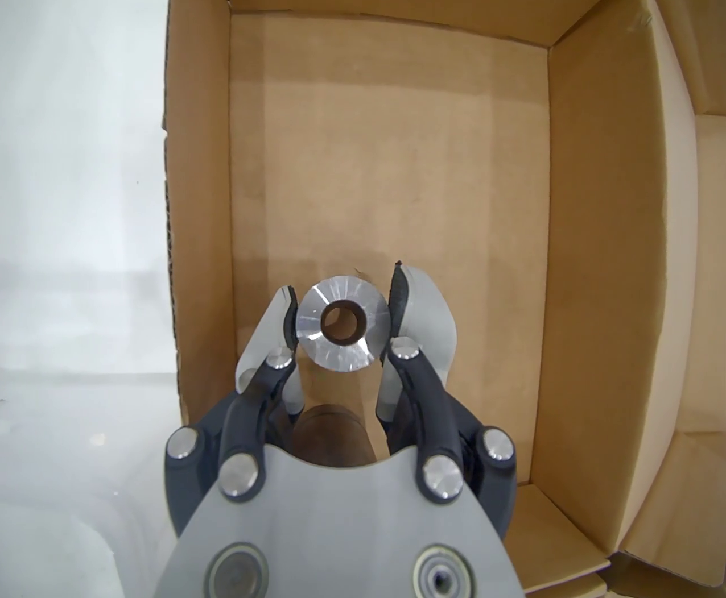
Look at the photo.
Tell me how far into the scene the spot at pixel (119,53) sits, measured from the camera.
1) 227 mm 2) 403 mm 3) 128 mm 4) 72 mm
3) 128 mm
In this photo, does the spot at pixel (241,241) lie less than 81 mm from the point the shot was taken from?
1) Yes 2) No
2) No
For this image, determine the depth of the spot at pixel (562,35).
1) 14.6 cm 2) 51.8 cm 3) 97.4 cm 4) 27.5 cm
1) 14.6 cm
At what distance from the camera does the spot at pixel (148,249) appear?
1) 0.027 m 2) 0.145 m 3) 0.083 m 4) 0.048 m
2) 0.145 m
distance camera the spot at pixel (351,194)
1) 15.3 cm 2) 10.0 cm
1) 15.3 cm
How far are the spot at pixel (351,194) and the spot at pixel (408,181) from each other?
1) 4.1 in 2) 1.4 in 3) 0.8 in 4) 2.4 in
2) 1.4 in
